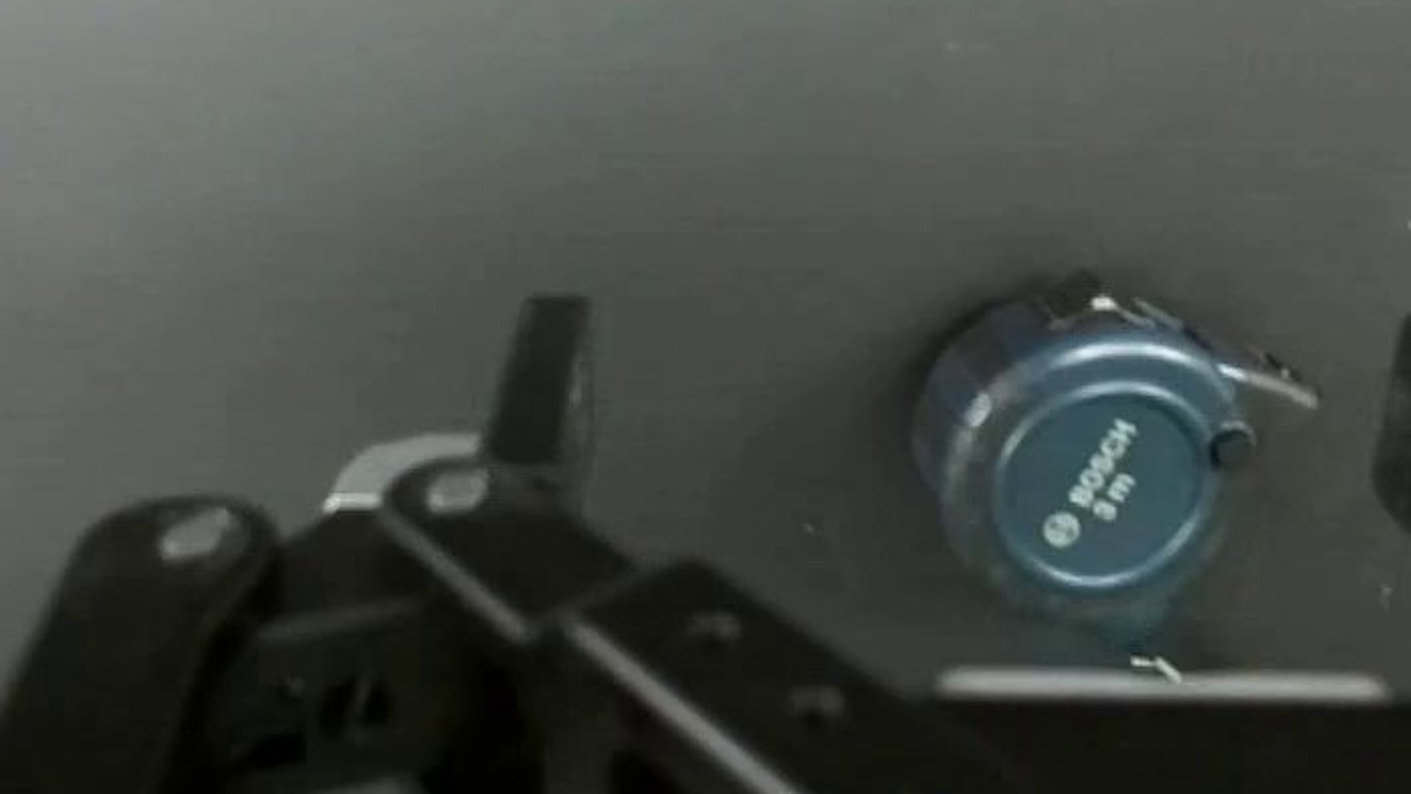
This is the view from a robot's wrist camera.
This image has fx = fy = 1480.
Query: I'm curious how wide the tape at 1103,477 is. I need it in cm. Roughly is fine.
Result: approximately 6 centimetres
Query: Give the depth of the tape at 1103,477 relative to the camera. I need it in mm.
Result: approximately 269 millimetres
